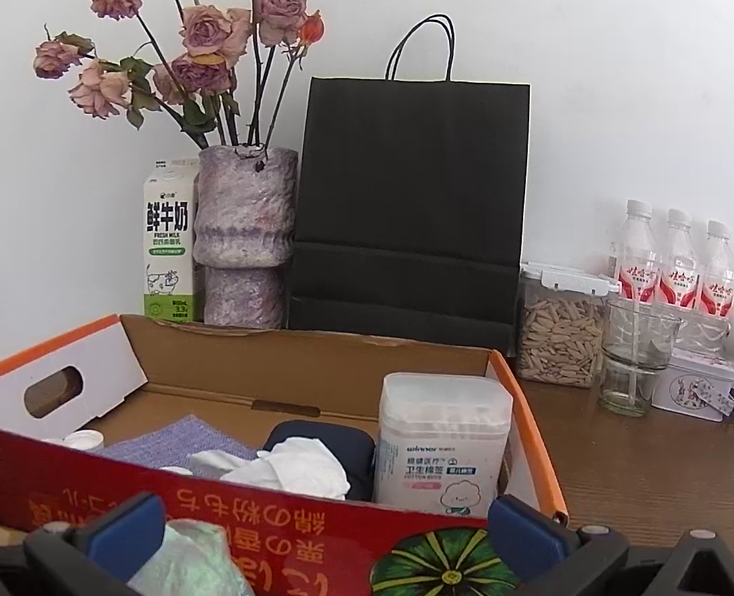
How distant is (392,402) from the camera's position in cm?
23.5

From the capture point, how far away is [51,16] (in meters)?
0.709

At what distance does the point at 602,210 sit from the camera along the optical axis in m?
0.587

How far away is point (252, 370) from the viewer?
0.401 m

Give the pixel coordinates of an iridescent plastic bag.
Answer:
(194, 572)

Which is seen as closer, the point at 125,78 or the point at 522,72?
the point at 125,78

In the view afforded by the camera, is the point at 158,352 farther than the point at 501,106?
No

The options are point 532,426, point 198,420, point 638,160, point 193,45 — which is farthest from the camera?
point 638,160

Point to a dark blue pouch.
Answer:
(321, 436)

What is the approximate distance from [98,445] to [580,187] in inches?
23.54

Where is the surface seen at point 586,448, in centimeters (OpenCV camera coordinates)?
(18.6, 11.8, 37.3)

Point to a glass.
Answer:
[638, 356]

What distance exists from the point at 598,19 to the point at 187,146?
61.8cm

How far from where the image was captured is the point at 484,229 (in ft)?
1.682

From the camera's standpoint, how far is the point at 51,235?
2.552 ft

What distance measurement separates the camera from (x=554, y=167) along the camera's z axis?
1.946ft

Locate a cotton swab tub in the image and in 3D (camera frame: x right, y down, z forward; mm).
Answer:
(439, 442), at (35, 69, 230)

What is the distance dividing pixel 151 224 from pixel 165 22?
36.0 cm

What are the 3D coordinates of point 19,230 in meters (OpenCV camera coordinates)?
(-0.670, -0.161, 0.795)

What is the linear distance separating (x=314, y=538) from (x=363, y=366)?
0.225m

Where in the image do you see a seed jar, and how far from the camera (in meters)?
(561, 332), 0.518 meters

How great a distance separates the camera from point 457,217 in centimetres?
52.2

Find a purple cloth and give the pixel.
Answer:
(181, 442)
